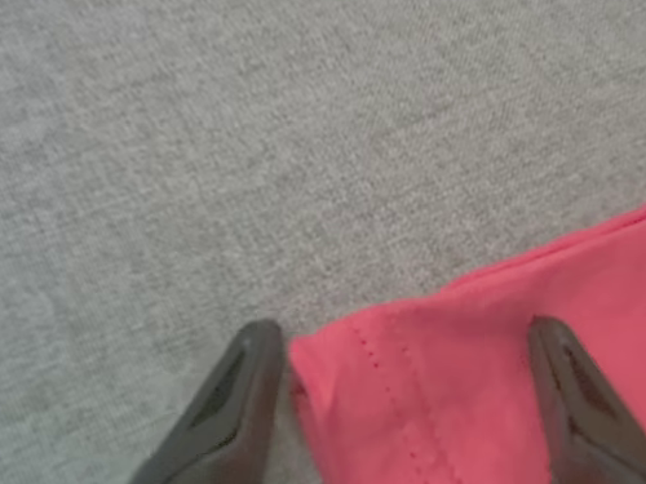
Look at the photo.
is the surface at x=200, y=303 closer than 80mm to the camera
nope
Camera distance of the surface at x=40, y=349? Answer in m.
0.096m
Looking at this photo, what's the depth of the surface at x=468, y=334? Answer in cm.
10.0cm
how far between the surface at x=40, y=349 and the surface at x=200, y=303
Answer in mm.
23mm
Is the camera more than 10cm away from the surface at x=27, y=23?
yep
